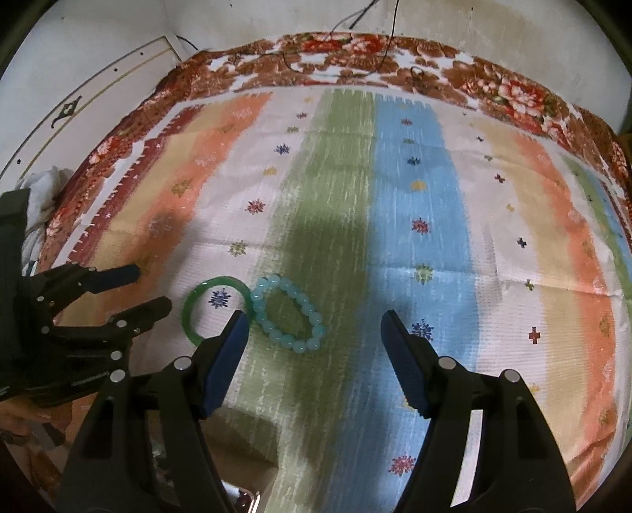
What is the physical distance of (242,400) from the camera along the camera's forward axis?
6.86 inches

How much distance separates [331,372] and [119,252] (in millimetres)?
323

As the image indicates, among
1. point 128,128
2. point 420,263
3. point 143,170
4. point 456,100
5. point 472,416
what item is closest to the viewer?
point 472,416

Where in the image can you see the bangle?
(194,312)

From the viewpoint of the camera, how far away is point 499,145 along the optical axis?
0.332 meters

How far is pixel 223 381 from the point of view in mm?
80

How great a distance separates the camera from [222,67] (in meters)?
0.583

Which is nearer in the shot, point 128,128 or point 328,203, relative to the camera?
point 328,203

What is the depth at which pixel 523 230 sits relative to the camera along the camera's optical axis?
0.765ft

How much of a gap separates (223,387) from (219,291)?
0.162 m

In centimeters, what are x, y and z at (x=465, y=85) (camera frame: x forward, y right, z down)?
(46.6, 43.0, -48.6)

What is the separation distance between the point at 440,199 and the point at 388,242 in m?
0.099

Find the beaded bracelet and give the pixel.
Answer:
(290, 316)

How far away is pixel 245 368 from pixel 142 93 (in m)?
1.050

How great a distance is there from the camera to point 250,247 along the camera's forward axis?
0.252 m

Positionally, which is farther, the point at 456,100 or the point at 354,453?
the point at 456,100

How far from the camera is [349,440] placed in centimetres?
15.1

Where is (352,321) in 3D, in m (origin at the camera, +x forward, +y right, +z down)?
(0.206, 0.032, 0.058)

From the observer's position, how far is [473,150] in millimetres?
320
